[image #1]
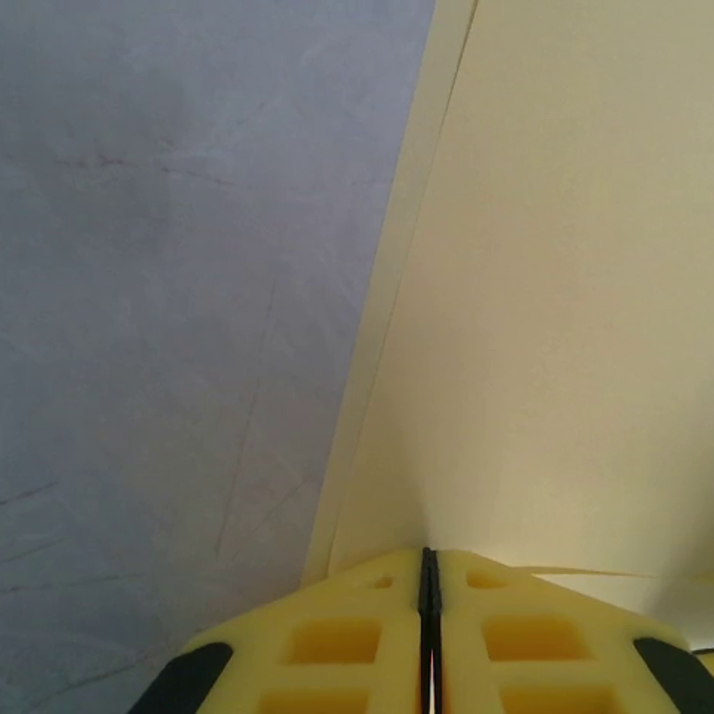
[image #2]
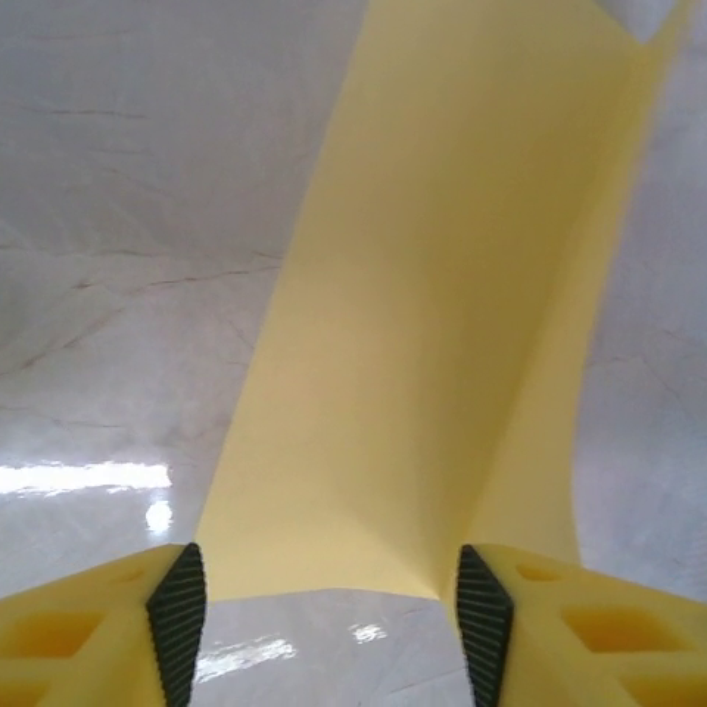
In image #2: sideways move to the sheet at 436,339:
right 34mm
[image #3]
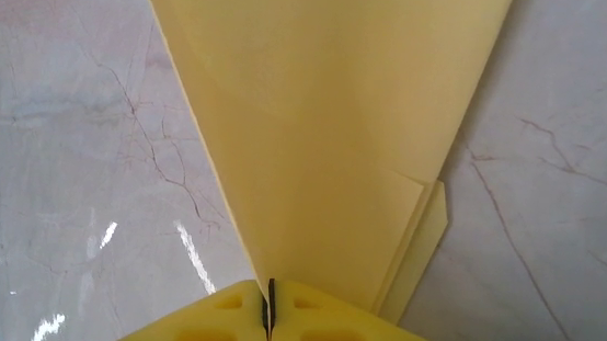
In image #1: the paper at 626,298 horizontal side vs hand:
right
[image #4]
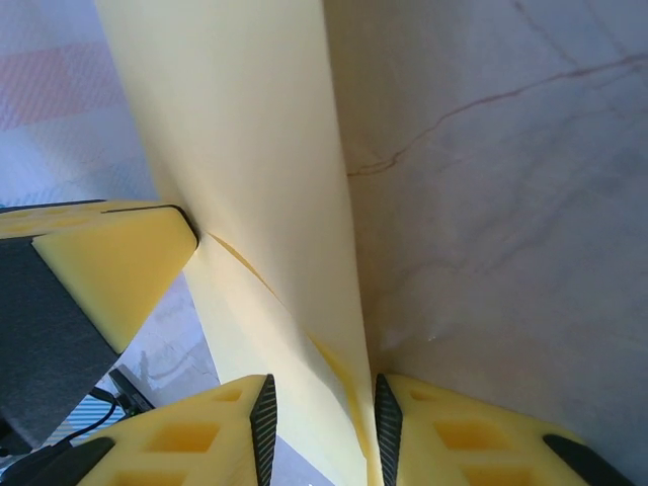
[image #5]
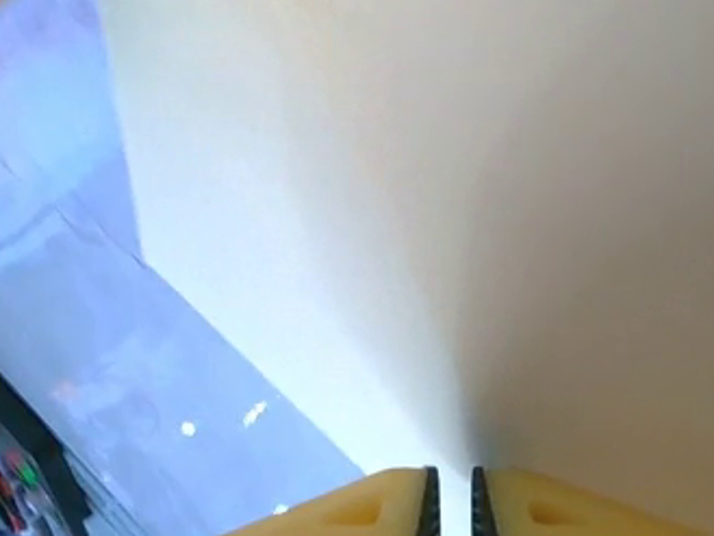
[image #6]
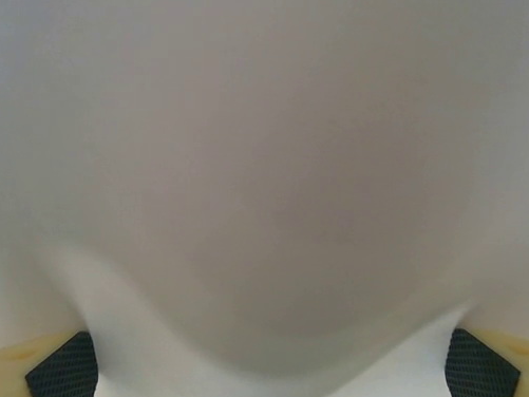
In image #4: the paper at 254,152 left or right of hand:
left
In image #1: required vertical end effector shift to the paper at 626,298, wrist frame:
up 37mm
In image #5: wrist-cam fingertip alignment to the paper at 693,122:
right 14mm, then up 53mm
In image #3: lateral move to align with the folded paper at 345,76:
right 16mm
